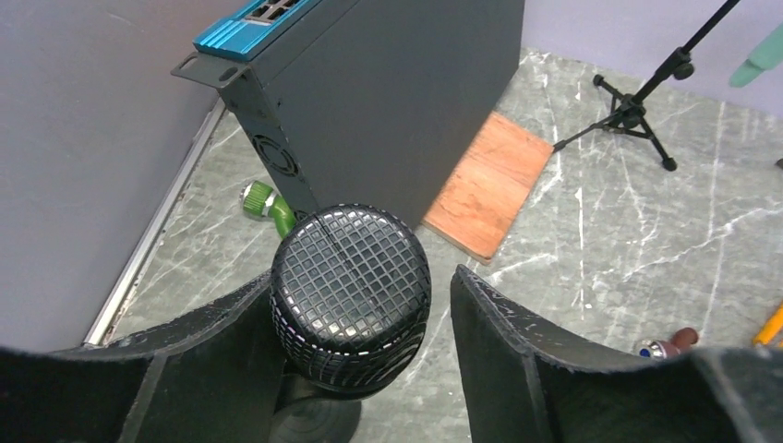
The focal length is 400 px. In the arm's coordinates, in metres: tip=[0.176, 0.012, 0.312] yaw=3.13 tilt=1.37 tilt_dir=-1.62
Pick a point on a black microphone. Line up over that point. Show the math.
Black microphone: at (351, 277)
Spot straight below the gripper: (374, 270)
Error right in the picture ≈ -0.011 m
Error up in the picture ≈ -0.017 m
Picture right, in the arm's axes = (cos(yaw), sin(yaw)) = (cos(3.13), sin(3.13)) = (-1.000, 0.012)
Picture up, in the arm's axes = (-sin(yaw), cos(yaw)) = (-0.012, -1.000)
Move = error right * picture right + error up * picture up = -0.011 * (-1.000, 0.012) + (-0.017) * (-0.012, -1.000) = (0.011, 0.017) m
Target = tip + move = (0.176, 0.012) + (0.011, 0.017) = (0.187, 0.029) m
Length of the move = sqrt(0.011^2 + 0.017^2) = 0.02025 m
Lined up to begin with (within 0.02 m)? 0.02025 >= 0.02, so no
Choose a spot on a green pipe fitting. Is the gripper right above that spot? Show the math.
Green pipe fitting: at (261, 201)
Spot straight below the gripper: (374, 270)
Error right in the picture ≈ -0.097 m
Error up in the picture ≈ 0.176 m
Picture right, in the arm's axes = (cos(yaw), sin(yaw)) = (cos(3.13), sin(3.13)) = (-1.000, 0.012)
Picture up, in the arm's axes = (-sin(yaw), cos(yaw)) = (-0.012, -1.000)
Move = error right * picture right + error up * picture up = -0.097 * (-1.000, 0.012) + 0.176 * (-0.012, -1.000) = (0.095, -0.177) m
Target = tip + move = (0.176, 0.012) + (0.095, -0.177) = (0.271, -0.165) m
Length of the move = sqrt(0.095^2 + (-0.177)^2) = 0.201 m
Lined up (within 0.02 m)? 0.201 >= 0.02, so no
